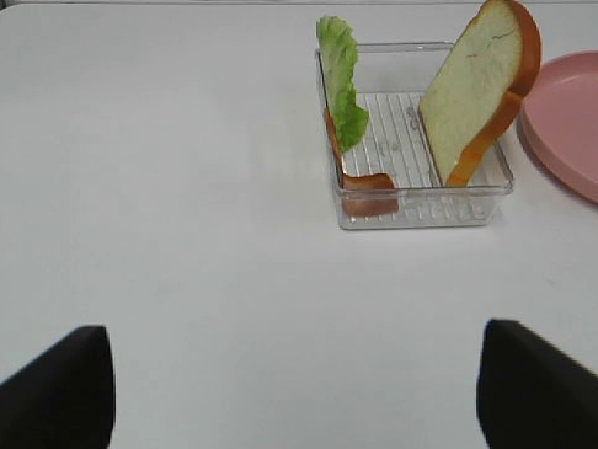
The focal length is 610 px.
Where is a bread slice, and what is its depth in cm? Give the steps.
Position in the image: (470, 103)
Opposite edges: (434, 162), (527, 12)
Size in pixels = sqrt((527 - 434)^2 + (162 - 12)^2) = 176 px
True size ≈ 13.7 cm
Distance from the camera = focal length * true size / size in pixels = 610 * 13.7 / 176 = 47.5 cm
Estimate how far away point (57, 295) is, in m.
0.43
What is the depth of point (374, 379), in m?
0.40
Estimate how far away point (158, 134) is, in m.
0.54
